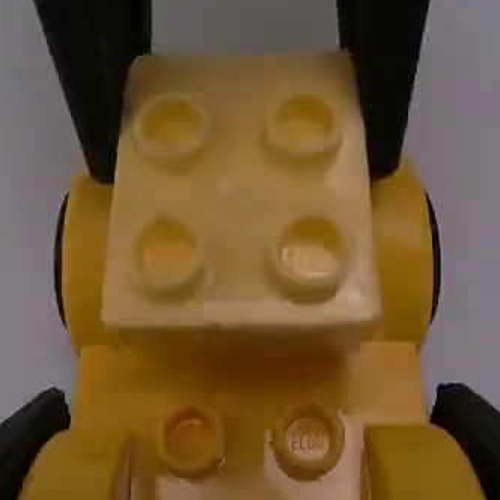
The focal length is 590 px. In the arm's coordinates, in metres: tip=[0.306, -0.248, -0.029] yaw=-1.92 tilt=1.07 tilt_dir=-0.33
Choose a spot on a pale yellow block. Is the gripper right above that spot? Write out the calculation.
Pale yellow block: pixel (204, 264)
Going straight down, the gripper lands at: (255, 419)
Error right in the picture ≈ -0.004 m
Error up in the picture ≈ 0.008 m
Picture right, in the arm's axes = (cos(yaw), sin(yaw)) = (cos(-1.92), sin(-1.92)) = (-0.342, -0.940)
Picture up, in the arm's axes = (-sin(yaw), cos(yaw)) = (0.940, -0.342)
Move = error right · picture right + error up · picture up = -0.004 · (-0.342, -0.940) + 0.008 · (0.940, -0.342) = (0.009, 0.001) m
Target = tip + move = (0.306, -0.248) + (0.009, 0.001) = (0.315, -0.247) m
Distance to move = √(0.009² + 0.001²) = 0.009 m
Lined up (within 0.02 m)? 0.009 < 0.02, so yes
